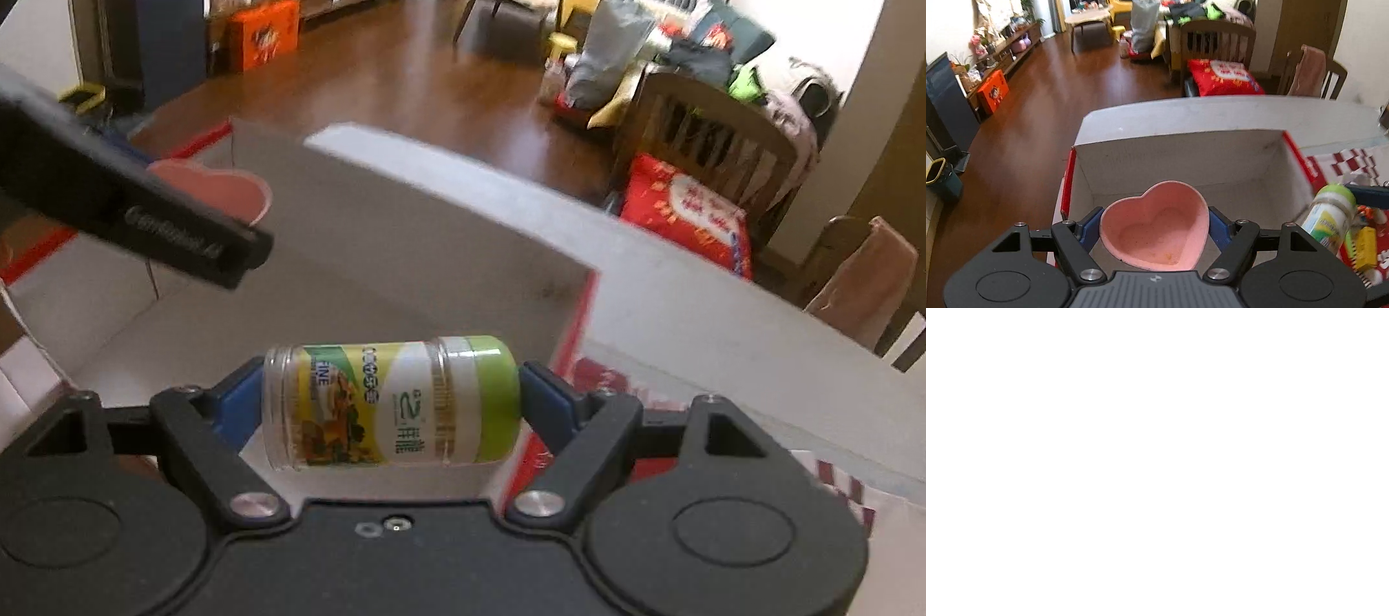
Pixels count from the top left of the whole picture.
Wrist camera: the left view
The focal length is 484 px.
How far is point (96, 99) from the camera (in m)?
1.497
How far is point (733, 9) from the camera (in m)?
2.589
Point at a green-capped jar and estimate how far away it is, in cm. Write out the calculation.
Pixel: (390, 405)
Opposite edges: (388, 342), (392, 466)
Size in the image = sqrt((392 - 388)^2 + (466 - 342)^2) = 124 px
Physical size: about 3.3 cm
Distance from the camera = focal length * physical size / size in the image = 484 * 3.3 / 124 = 12.9 cm
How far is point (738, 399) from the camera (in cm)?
33.3
